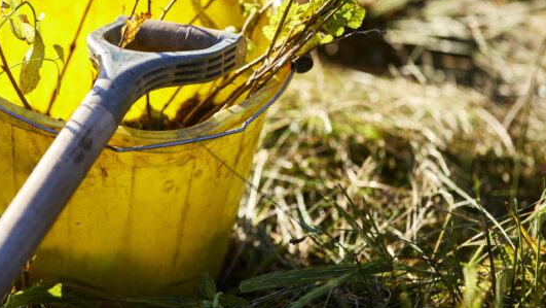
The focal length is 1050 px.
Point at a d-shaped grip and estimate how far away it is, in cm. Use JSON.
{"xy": [158, 60], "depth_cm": 84.0}
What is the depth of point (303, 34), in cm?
89.1
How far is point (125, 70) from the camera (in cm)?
82.5
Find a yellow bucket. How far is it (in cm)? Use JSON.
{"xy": [122, 187], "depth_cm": 88.6}
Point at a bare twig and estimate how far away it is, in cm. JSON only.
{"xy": [334, 5], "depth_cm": 88.6}
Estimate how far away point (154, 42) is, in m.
0.916
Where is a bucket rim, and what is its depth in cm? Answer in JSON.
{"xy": [121, 131], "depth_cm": 84.3}
